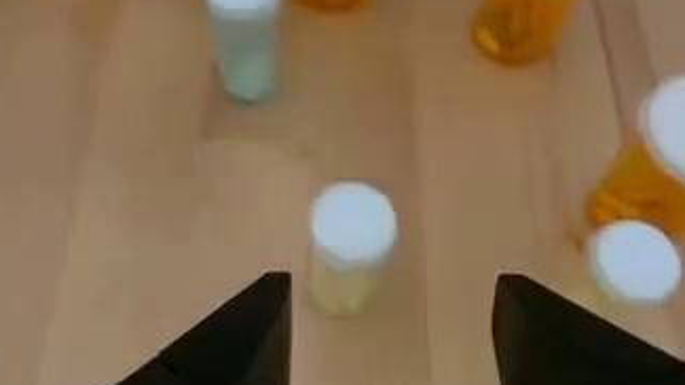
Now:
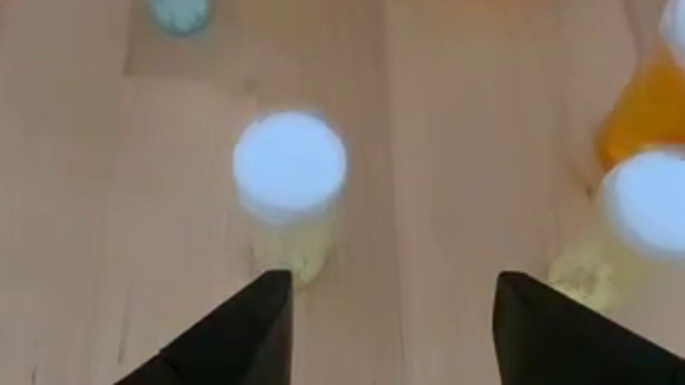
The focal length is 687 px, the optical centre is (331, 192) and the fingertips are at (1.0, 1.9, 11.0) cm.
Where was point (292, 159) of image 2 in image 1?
[339, 208]
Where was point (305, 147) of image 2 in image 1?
[350, 199]
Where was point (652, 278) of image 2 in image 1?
[629, 316]
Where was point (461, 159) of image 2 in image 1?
[477, 215]
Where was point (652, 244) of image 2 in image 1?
[625, 291]
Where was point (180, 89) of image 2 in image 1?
[249, 151]
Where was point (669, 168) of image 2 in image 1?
[641, 231]
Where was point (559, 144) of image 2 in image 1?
[557, 208]
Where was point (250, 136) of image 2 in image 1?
[306, 190]
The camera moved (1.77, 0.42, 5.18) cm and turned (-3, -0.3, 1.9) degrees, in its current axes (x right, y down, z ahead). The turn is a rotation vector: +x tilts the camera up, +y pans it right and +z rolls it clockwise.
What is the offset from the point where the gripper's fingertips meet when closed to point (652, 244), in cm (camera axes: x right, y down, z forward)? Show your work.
Same point in image 1: (625, 291)
Lens distortion: small
Without the rotation = (625, 291) rotated by (3, 0.3, -1.9) degrees = (630, 245)
Disparity in x = 630 − 652 = -22 px
Pixels from centre = 630 − 331 = 299 px
Depth = (focal length × move right − pixels from centre × move ahead) ÷ disparity = (687 × 1.77 − 299 × 5.18) ÷ (-22) = (1215.99 − 1548.82) ÷ (-22) = -332.83 ÷ (-22) = 15.1 cm
Right of the camera = (x − centre x) × depth ÷ focal length = (652 − 331) × 15.1 ÷ 687 = 7.1 cm
Down from the camera = (y − centre y) × depth ÷ focal length = (244 − 192) × 15.1 ÷ 687 = 1.1 cm
Offset = (right, down, depth) − fingertips = (7.1, 1.1, 15.1) − (1.0, 1.9, 11.0) = (6.1, -0.8, 4.1) cm
Between the fingers? no
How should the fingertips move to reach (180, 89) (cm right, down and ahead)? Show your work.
Same point in image 1: (249, 151)
Lens distortion: small
Without the rotation = (249, 151) rotated by (3, 0.3, -1.9) degrees = (250, 117)
Disparity in x = 250 − 180 = 70 px
Pixels from centre = 250 − 331 = -81 px
Depth = (focal length × move right − pixels from centre × move ahead) ÷ disparity = (687 × 1.77 − (-81) × 5.18) ÷ 70 = (1215.99 − (-419.58)) ÷ 70 = 1635.57 ÷ 70 = 23.4 cm
Right of the camera = (x − centre x) × depth ÷ focal length = (180 − 331) × 23.4 ÷ 687 = -5.1 cm
Down from the camera = (y − centre y) × depth ÷ focal length = (89 − 192) × 23.4 ÷ 687 = -3.5 cm
Offset = (right, down, depth) − fingertips = (-5.1, -3.5, 23.4) − (1.0, 1.9, 11.0) = (-6.1, -5.4, 12.4) cm
Between the fingers? no
